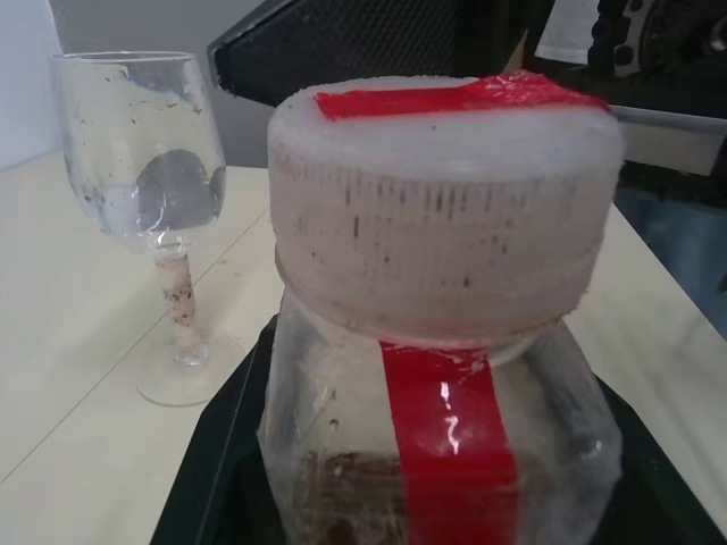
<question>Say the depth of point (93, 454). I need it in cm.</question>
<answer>It's 23.1 cm away.</answer>
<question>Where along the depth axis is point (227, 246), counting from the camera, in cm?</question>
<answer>The camera is 43.7 cm from point (227, 246).</answer>
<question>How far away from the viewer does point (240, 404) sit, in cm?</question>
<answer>Maybe 6.8 cm.</answer>
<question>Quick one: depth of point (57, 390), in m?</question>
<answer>Estimated at 0.271 m.</answer>
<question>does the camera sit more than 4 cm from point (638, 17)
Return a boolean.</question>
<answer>true</answer>
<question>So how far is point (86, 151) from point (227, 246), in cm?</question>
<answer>24.1 cm</answer>
